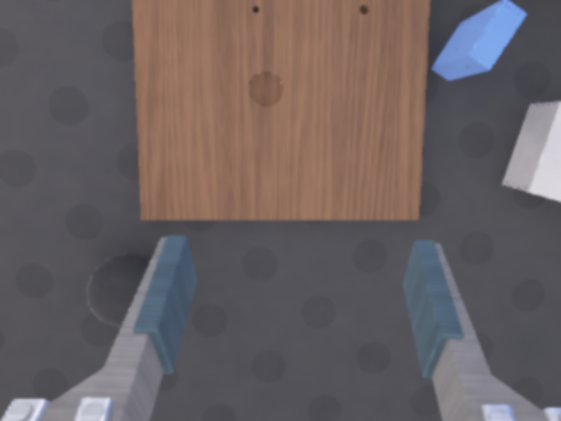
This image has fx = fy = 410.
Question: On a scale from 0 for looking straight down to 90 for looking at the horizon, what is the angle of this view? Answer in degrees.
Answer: 12°

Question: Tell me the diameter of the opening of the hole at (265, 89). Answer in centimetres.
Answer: 2.2cm

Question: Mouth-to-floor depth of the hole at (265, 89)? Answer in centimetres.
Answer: 0.5cm

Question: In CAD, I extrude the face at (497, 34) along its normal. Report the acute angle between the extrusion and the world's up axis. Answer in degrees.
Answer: 0°

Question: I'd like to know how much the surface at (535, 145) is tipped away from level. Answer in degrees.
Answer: 90°

